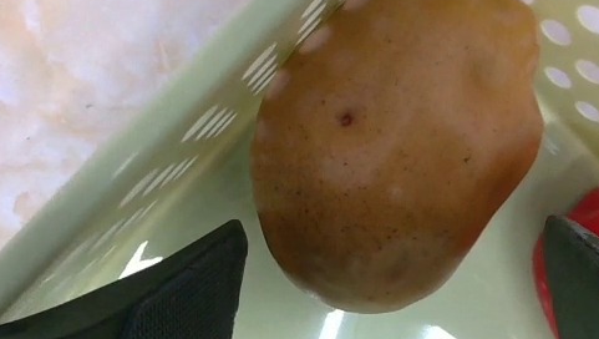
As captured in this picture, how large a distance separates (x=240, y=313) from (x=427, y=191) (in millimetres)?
82

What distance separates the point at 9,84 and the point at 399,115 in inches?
4.32

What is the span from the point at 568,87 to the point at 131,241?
0.447 feet

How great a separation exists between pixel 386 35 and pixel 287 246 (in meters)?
0.053

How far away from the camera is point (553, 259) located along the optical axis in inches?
5.08

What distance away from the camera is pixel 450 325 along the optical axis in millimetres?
176

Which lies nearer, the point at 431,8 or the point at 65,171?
the point at 431,8

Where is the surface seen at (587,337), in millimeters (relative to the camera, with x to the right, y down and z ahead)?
(61, 36, 106)

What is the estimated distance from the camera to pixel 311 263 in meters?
0.125

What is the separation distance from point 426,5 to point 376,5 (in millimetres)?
11

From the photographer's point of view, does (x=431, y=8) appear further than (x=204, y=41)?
No

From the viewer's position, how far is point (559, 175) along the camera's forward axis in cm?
17.2

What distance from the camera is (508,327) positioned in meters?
0.177

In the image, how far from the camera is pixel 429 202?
0.116m

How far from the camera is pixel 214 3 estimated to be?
0.529 ft

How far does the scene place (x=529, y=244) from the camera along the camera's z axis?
0.175m

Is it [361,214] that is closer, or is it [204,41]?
[361,214]

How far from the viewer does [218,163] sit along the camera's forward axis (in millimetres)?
166

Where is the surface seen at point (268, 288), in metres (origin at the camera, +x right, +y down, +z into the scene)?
(-0.009, 0.037, 0.171)

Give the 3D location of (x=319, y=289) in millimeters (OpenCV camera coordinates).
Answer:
(5, 28, 129)

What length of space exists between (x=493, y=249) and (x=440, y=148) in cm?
7.5
